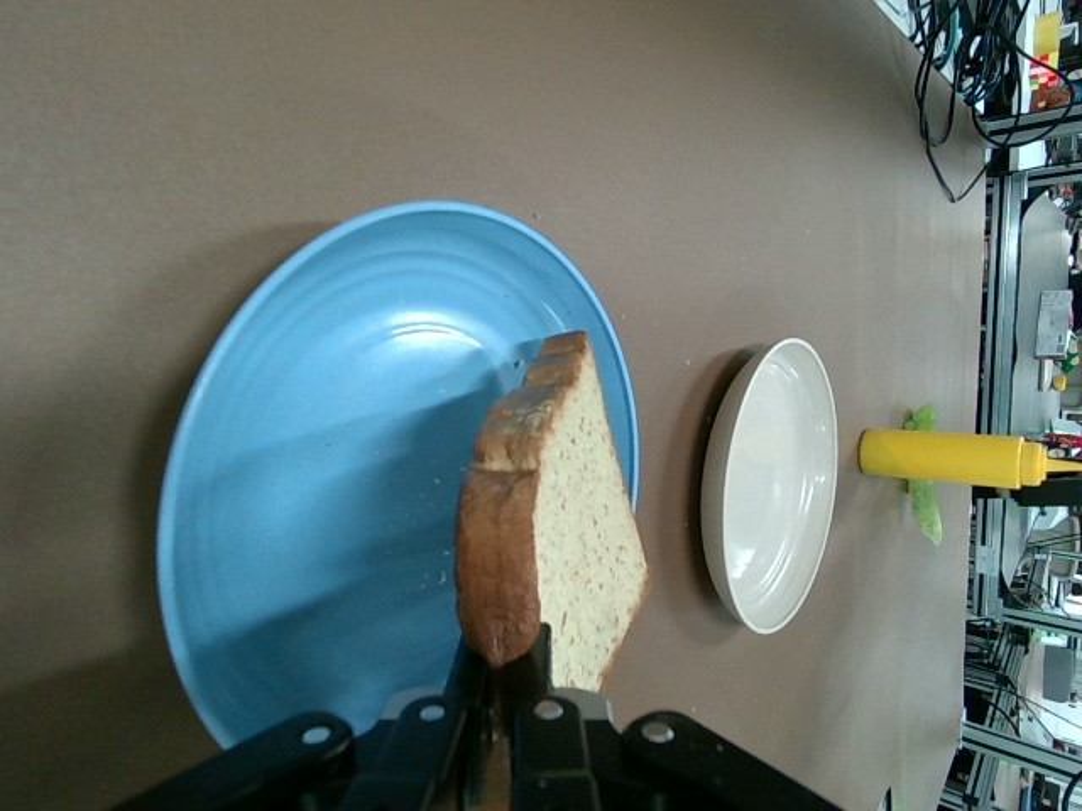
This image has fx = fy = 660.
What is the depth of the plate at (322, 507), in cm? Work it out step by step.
Real size: about 19.0 cm
Edge pixels: (171, 653), (577, 272)
Apparent size = sqrt((577 - 171)^2 + (653 - 272)^2) = 557 px
Depth = focal length * real size / apparent size = 660 * 19.0 / 557 = 22.5 cm
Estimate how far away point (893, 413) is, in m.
0.793
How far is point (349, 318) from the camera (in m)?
0.210
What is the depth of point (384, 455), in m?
0.223
